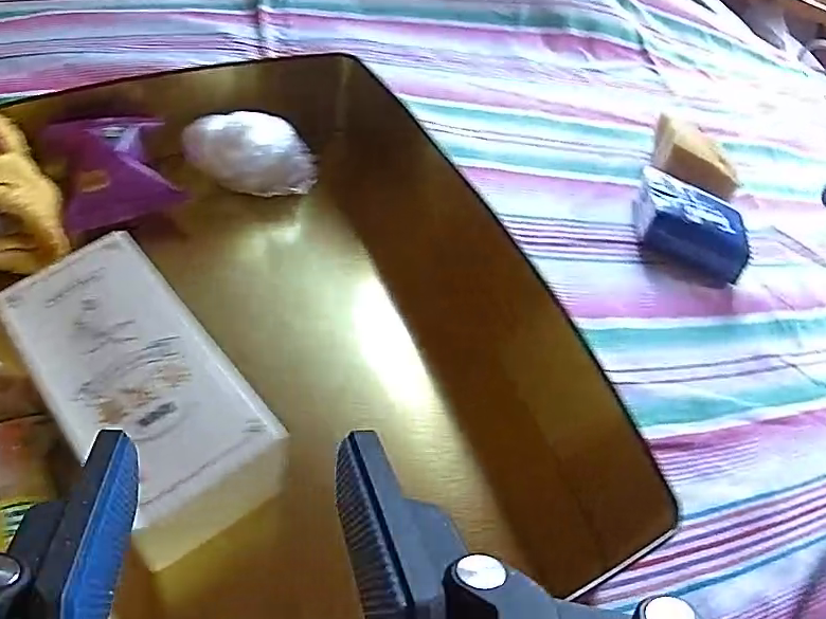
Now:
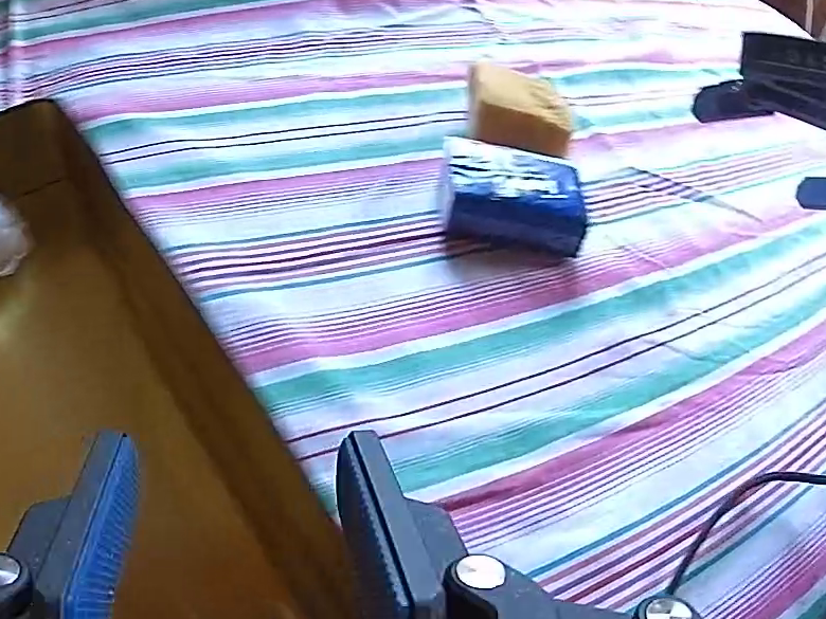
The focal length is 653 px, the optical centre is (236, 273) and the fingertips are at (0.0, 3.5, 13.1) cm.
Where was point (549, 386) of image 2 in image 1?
[715, 375]
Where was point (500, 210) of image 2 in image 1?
[687, 232]
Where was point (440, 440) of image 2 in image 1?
[641, 396]
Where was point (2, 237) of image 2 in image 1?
[296, 161]
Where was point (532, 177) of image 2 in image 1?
[711, 211]
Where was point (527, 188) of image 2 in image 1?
[709, 219]
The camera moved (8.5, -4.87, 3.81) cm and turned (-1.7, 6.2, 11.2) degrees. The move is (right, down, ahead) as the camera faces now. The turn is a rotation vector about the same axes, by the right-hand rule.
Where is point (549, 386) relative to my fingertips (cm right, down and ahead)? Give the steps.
Same point in image 1: (715, 375)
Lens distortion: too large to triangulate
Depth by eye ~ 24.6 cm
Right of the camera ~ 13.0 cm
Down from the camera ~ 4.7 cm
Offset = (right, down, depth) - fingertips = (13.0, 4.7, 24.6) - (0.0, 3.5, 13.1) = (13.0, 1.2, 11.5) cm
Between the fingers? no
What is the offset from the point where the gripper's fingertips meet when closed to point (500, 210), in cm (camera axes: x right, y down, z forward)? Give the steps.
Same point in image 1: (687, 232)
Lens distortion: too large to triangulate
Depth by eye ~ 28.5 cm
Right of the camera ~ 12.3 cm
Down from the camera ~ -3.0 cm
Offset = (right, down, depth) - fingertips = (12.3, -3.0, 28.5) - (0.0, 3.5, 13.1) = (12.3, -6.5, 15.4) cm
Between the fingers? no
